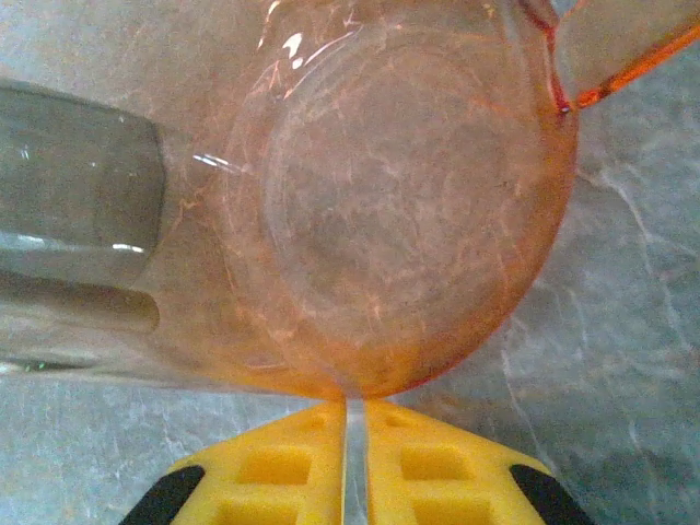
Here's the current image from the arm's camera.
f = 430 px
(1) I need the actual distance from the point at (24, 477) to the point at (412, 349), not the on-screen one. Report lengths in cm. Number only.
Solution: 30.6
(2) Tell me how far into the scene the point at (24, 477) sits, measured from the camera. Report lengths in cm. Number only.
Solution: 27.1
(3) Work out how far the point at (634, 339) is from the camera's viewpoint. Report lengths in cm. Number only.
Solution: 7.3
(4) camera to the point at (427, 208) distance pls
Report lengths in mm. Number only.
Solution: 100
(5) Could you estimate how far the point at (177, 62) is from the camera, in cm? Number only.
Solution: 18.3
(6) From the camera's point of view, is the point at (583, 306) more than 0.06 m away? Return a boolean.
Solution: true
